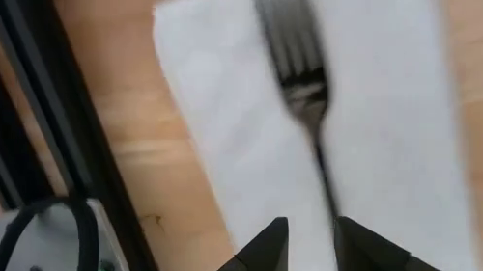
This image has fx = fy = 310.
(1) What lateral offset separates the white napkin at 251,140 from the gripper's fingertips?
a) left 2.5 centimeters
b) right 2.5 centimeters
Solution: a
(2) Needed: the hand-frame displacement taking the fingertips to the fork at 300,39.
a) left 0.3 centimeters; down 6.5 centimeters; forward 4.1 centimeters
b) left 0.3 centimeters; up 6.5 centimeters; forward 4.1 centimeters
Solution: b
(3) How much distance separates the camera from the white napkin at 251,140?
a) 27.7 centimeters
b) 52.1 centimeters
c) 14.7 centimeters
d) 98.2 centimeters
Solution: c
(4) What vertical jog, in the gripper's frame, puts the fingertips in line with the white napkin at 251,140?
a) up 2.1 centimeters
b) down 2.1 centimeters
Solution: a
